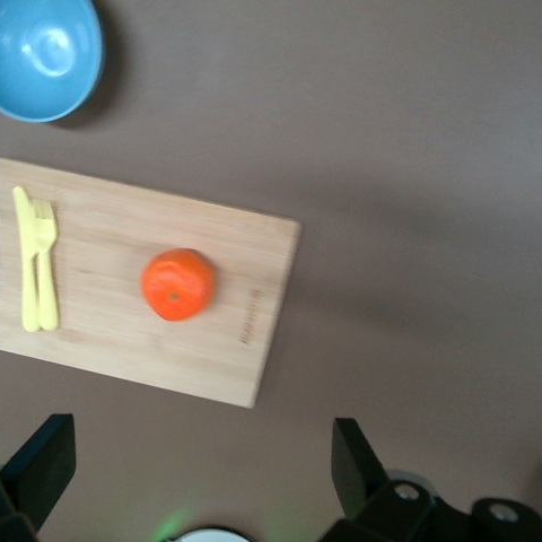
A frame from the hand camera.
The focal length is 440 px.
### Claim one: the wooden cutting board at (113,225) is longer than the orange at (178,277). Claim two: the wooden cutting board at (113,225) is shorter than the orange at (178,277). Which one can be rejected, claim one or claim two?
Claim two

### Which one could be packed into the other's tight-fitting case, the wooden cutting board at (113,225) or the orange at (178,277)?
The orange

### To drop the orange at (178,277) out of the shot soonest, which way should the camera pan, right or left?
Right

